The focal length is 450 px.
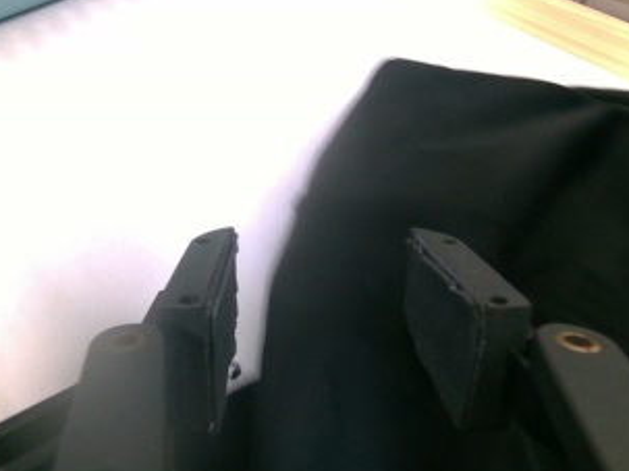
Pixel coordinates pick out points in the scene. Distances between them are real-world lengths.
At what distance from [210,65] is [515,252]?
0.16 m

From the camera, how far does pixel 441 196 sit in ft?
0.55

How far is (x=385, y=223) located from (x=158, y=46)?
0.16 metres

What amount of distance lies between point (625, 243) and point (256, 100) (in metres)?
0.16

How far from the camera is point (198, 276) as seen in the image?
0.260ft

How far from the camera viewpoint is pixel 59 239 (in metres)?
0.16

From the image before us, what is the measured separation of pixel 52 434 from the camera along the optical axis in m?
0.06

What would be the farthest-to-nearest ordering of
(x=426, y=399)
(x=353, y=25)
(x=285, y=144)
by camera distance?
(x=353, y=25), (x=285, y=144), (x=426, y=399)

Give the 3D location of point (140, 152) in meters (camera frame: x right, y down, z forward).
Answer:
(-0.073, -0.035, 0.184)

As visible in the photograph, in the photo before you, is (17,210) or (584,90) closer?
(17,210)

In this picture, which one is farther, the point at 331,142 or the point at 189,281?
the point at 331,142

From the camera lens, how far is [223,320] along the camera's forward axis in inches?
3.03

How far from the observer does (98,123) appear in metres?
0.19

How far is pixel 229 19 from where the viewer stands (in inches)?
9.67

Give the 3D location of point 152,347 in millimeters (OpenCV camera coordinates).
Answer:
(-23, 16, 62)

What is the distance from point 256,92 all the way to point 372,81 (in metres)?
0.06

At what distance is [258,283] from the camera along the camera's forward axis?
15.0cm

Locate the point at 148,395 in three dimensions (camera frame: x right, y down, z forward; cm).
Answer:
(-2.1, 2.0, 5.4)

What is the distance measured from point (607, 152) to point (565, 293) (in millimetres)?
72

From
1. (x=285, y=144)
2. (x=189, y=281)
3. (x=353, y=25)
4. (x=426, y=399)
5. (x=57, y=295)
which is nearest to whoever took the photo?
(x=189, y=281)

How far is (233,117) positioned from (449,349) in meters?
0.15

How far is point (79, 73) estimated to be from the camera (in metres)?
0.21

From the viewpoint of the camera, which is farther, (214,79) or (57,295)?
(214,79)
